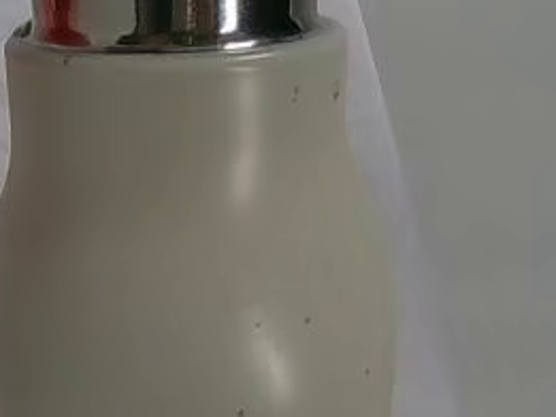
- What's the depth of the point at (533, 394) in this frame? No need to be exact.
- 33 inches
- From the camera, how far is the thermos near (192, 392)? No need to be exact.
- 5 inches
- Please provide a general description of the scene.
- The image is a close view of a pale, greyish-beige object with a smooth, curved body and a reflective silver-coloured part at its upper end. A few small dark specks and soft highlights appear on its surface. The background is plain and light grey.
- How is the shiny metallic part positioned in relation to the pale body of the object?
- The shiny metallic part is on top of the pale body.
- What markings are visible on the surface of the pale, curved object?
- A few small dark specks.
- From where this photo was taken, how far away is the point at (463, 209)? No need to be exact.
- 34 inches
- what is distance between the point at (184, 371) and the point at (463, 271)
No need to be exact.
- 30 inches
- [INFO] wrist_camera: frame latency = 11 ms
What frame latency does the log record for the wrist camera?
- 11 ms
